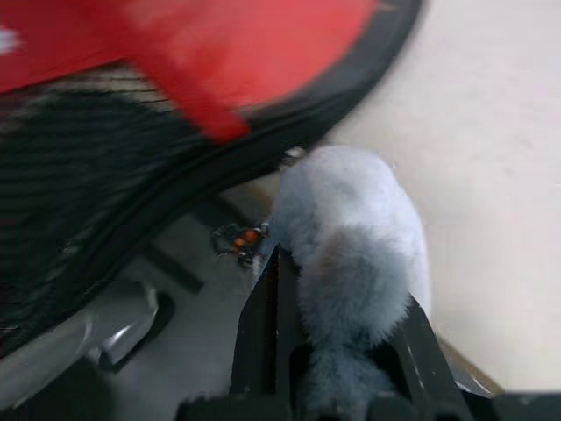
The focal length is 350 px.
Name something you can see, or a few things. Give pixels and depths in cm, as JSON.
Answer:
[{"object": "soft grey-white fluffy tuft", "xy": [351, 254], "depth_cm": 6.5}]

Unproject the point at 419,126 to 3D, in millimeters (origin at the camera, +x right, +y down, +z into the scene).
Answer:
(67, -39, 160)

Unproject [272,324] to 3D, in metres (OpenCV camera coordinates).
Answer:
(-0.001, 0.022, 0.066)

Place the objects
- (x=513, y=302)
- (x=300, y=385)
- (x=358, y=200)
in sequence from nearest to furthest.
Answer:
(x=300, y=385)
(x=358, y=200)
(x=513, y=302)

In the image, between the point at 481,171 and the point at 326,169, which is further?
the point at 481,171

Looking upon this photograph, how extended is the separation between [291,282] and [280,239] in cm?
1.9

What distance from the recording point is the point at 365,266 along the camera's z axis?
0.06 metres

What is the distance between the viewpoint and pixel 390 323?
62 mm

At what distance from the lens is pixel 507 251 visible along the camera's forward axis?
0.16 metres

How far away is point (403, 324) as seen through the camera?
0.06 m

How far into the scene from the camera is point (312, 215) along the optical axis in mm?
81

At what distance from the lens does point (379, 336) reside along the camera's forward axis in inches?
2.41

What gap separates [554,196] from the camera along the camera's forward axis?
0.17 m

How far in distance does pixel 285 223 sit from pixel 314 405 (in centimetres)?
4.4

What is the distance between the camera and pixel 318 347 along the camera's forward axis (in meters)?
0.06

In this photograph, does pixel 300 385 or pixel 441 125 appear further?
pixel 441 125

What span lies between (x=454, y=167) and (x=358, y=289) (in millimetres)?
125
